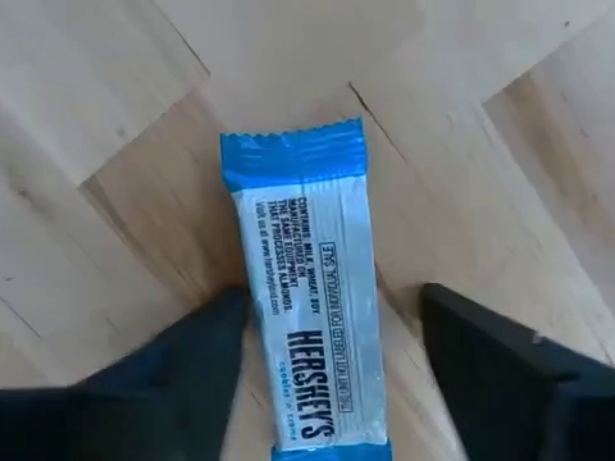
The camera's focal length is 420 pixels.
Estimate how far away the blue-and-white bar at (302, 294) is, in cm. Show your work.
Real size: about 2.7 cm
Edges: (253, 299), (375, 289)
Apparent size = sqrt((375 - 253)^2 + (299 - 289)^2) = 122 px
Depth = focal length * real size / apparent size = 420 * 2.7 / 122 = 9.3 cm
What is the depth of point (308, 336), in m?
0.09
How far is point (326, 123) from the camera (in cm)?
9.1
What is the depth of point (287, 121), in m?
0.09
